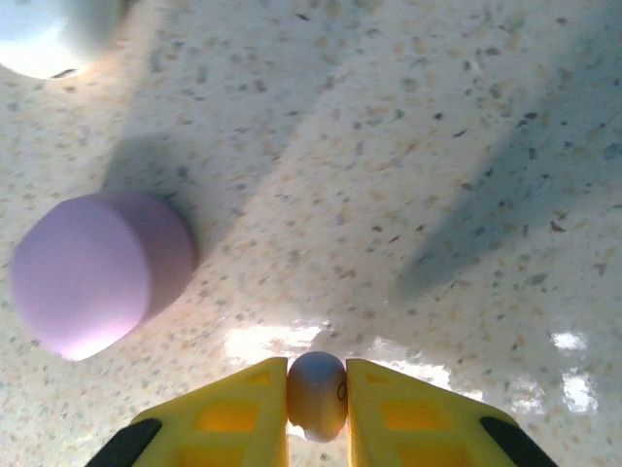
How far does the camera sit from the closed white case at (44, 34)? Say it as you would aloud. Answer: Nine centimetres.
Distance, the closed purple case at (97, 272) to the surface at (477, 210)? Say it as you would aloud. Answer: Ten centimetres.
Straight-line distance, the surface at (594, 219) to the closed white case at (44, 34)? Say it as you would aloud. Answer: Fourteen centimetres.
need distance the surface at (431, 326) to the small pale earbud at (317, 394)
Say it as you would aloud. Answer: Four centimetres.
